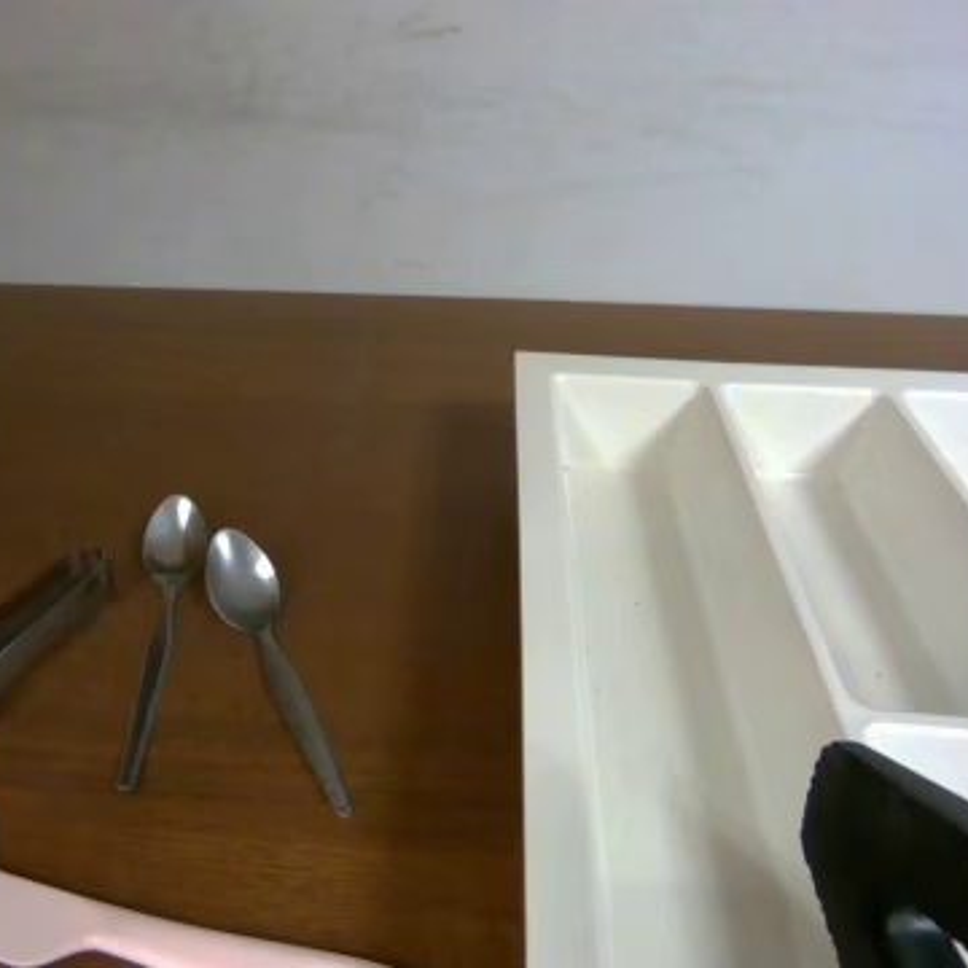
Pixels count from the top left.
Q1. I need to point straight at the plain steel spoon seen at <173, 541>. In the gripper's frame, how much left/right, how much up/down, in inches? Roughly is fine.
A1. In gripper coordinates, pointing the fingers straight at the plain steel spoon seen at <173, 541> calls for a shift of 4 in to the left and 5 in down.

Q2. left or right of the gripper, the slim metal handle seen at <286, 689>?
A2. Left.

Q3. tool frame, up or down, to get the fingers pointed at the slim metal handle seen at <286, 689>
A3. In the end effector's frame, pointing straight at the slim metal handle seen at <286, 689> requires the gripper to move down.

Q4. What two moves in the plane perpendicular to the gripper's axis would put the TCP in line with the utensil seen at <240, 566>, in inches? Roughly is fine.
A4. To center the utensil seen at <240, 566> on the tool axis, the gripper moves 3 in to the left and 4 in down.

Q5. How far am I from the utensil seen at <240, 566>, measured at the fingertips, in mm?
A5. Looks like 260 mm.

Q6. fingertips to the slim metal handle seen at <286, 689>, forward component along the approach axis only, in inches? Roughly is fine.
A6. The slim metal handle seen at <286, 689> is 7 in ahead.

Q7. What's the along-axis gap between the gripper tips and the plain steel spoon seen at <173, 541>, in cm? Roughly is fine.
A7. 26 cm or so.

